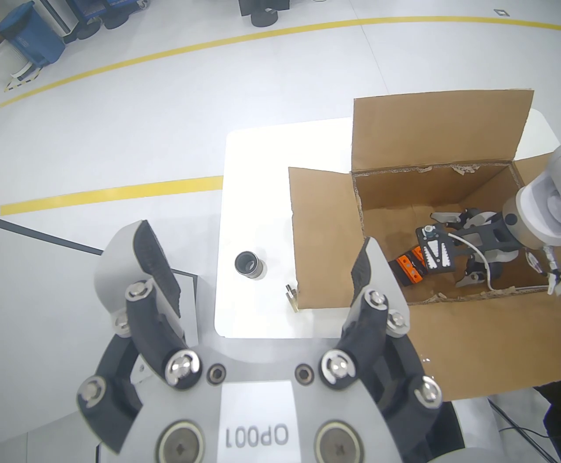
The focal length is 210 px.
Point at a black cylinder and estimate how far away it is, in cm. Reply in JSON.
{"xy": [249, 264], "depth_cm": 44.6}
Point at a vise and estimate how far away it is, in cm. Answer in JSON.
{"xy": [410, 269], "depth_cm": 41.0}
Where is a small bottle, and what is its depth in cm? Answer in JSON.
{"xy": [291, 303], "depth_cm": 46.7}
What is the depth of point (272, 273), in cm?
50.0
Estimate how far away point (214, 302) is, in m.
1.090
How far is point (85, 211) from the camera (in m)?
1.354
